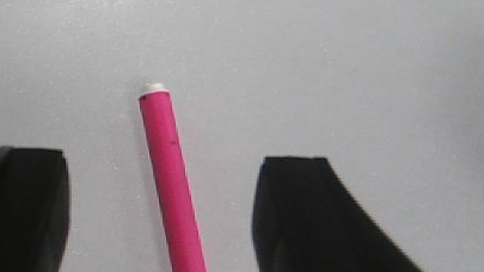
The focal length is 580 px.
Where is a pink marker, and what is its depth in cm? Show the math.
Location: (185, 253)
Opposite edges: (165, 232), (197, 225)
Size in the image = sqrt((197 - 165)^2 + (232 - 225)^2) = 33 px
Real size: about 1.5 cm
Distance = focal length * real size / size in the image = 580 * 1.5 / 33 = 26.4 cm
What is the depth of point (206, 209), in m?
0.29
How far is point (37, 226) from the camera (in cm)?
9.1
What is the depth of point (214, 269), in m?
0.28
